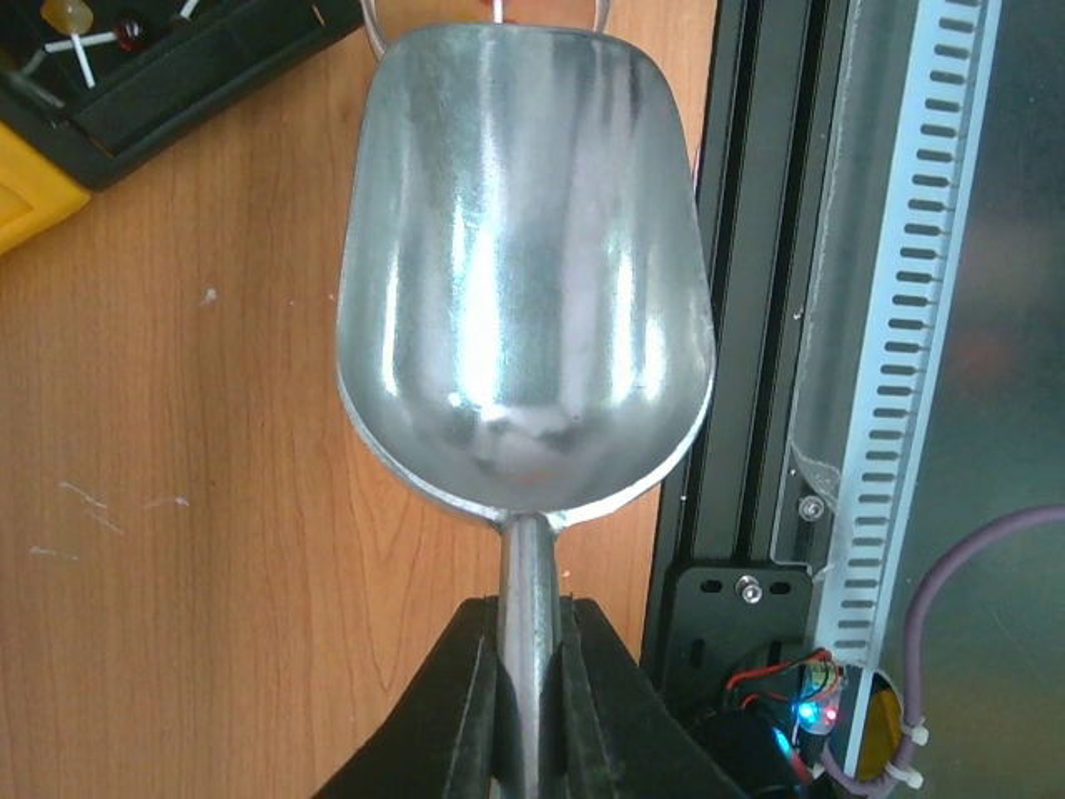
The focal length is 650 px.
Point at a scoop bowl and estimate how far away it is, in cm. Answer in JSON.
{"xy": [525, 283], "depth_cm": 11.1}
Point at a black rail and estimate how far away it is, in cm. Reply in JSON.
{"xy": [766, 333], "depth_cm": 30.2}
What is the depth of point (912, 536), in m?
0.325
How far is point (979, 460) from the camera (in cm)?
32.3
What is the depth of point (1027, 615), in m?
0.339
